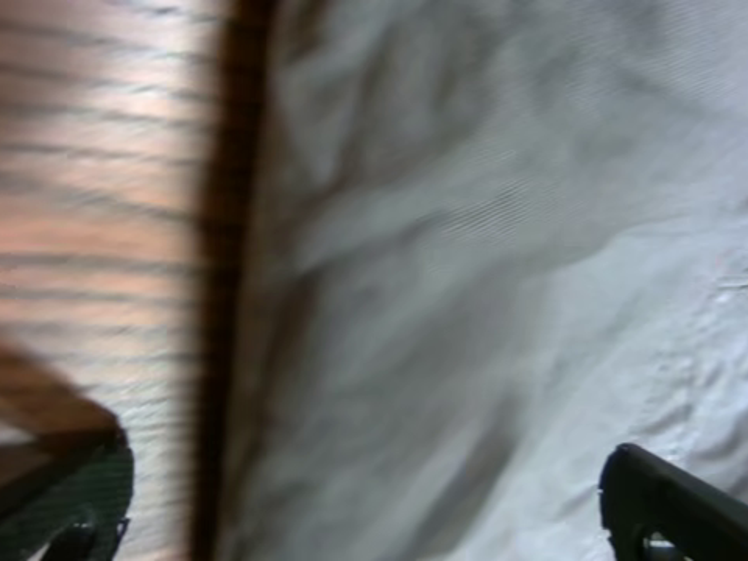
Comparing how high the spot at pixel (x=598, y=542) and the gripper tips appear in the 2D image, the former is lower.
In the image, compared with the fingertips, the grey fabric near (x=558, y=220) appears higher.
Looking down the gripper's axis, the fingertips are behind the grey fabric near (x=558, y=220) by 0.06 meters.
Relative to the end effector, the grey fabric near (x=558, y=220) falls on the right.
